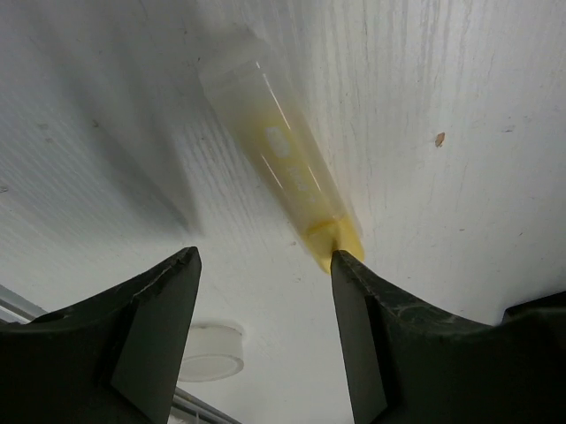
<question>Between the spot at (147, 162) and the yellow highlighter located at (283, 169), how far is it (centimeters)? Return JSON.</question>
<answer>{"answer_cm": 4.9}</answer>
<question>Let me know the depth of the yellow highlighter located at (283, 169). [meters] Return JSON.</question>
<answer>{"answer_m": 0.124}</answer>
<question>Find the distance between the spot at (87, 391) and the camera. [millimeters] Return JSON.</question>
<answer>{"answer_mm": 65}</answer>
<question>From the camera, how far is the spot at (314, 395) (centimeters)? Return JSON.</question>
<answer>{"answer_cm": 38.6}</answer>
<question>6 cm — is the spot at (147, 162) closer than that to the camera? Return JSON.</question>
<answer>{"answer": false}</answer>
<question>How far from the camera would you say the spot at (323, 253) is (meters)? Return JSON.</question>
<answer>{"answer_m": 0.151}</answer>
